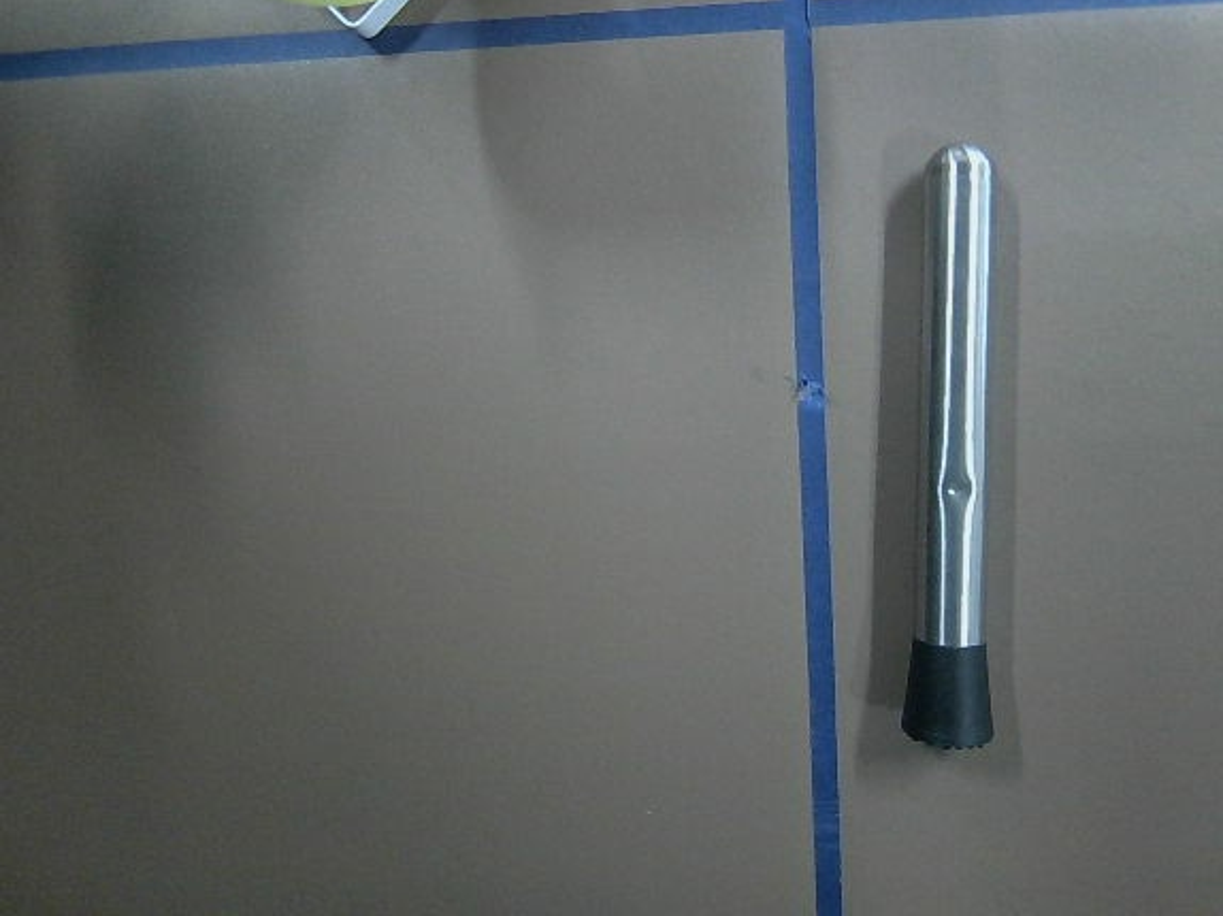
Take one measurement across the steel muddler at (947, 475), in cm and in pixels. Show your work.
Physical size ≈ 20.5 cm
Endpoints: (947, 148), (947, 748)
Size in pixels = 748 - 148 = 600 px
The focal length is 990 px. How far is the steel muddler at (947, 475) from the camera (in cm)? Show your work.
Depth = focal length × physical size / size in pixels = 990 × 20.5 / 600 = 33.8 cm
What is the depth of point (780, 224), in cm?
35.6
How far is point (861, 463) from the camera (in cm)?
36.2
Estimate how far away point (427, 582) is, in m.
0.372
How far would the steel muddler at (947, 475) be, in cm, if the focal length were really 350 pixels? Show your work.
Depth = focal length × physical size / size in pixels = 350 × 20.5 / 600 = 12.0 cm
